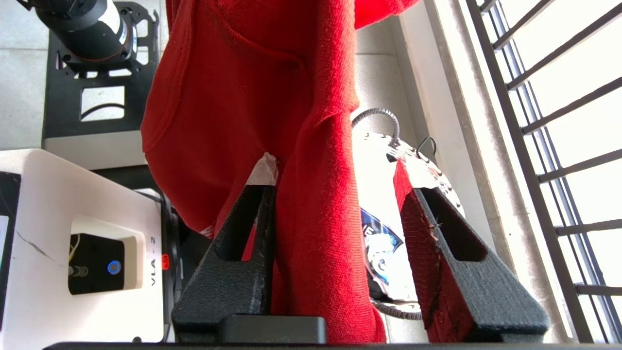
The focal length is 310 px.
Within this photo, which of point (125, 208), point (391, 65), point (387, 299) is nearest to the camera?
point (125, 208)

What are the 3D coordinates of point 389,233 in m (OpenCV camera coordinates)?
(0.160, 0.117, 0.650)

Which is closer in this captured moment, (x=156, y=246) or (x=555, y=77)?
(x=156, y=246)

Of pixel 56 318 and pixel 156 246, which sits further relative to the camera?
pixel 156 246

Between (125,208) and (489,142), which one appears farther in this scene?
(489,142)

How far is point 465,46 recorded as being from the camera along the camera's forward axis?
0.89 metres

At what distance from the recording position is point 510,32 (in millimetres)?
801

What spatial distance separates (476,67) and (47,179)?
0.97 metres

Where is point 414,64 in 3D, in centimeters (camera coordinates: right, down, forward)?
(34.1, -37.6, 103.9)

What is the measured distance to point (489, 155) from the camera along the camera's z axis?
0.81 m

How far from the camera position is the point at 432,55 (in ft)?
3.16

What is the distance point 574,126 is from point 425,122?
1.257ft

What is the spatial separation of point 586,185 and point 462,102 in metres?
0.34

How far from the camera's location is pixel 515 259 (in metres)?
0.75

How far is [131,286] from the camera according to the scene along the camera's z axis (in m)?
0.38

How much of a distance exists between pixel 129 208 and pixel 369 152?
0.51 meters

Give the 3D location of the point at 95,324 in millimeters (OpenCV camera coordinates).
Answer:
(-191, 130, 273)

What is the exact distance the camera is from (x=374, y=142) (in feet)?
2.42

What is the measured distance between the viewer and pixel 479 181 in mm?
824

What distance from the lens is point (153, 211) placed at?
0.41 meters

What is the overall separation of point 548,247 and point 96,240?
91.1 centimetres

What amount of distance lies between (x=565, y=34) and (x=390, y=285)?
0.70 metres

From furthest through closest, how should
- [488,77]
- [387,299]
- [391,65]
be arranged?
1. [391,65]
2. [488,77]
3. [387,299]
